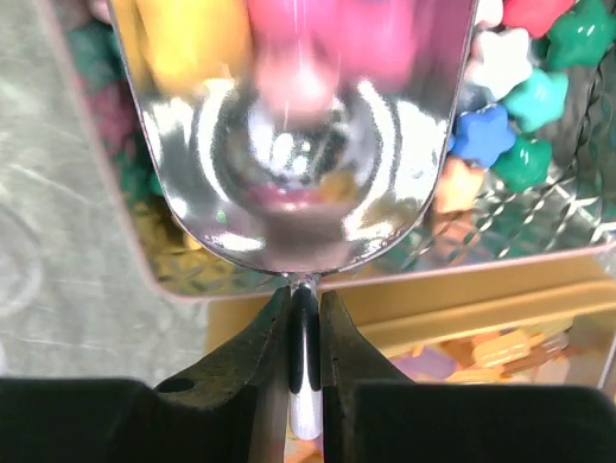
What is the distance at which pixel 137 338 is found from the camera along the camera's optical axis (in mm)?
236

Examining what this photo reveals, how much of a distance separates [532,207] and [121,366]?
0.214m

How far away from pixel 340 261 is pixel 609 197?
0.124m

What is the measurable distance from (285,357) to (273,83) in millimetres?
68

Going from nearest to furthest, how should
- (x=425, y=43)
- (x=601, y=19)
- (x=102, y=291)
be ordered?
(x=425, y=43)
(x=601, y=19)
(x=102, y=291)

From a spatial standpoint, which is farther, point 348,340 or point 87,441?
point 348,340

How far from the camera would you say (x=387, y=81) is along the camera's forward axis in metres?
0.088

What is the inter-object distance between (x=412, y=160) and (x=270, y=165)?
0.097 feet

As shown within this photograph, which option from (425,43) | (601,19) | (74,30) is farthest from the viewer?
(601,19)

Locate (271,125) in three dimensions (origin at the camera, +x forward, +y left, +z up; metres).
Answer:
(0.094, 0.007, 0.021)

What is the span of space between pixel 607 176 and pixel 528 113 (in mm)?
41

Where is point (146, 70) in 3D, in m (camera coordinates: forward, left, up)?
(0.088, 0.030, 0.030)

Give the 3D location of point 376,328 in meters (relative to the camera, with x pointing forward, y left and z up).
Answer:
(0.177, -0.026, -0.037)

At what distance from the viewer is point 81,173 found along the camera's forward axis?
184 mm

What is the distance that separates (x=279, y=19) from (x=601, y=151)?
0.497 feet

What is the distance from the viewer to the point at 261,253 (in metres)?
0.107

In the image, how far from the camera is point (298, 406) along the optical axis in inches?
5.10

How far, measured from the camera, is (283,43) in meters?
0.085

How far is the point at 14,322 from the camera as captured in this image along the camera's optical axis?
223 mm

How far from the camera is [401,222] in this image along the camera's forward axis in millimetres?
103

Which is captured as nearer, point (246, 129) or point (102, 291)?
point (246, 129)

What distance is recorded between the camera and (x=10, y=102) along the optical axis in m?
0.168

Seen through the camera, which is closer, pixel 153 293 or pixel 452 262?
pixel 452 262
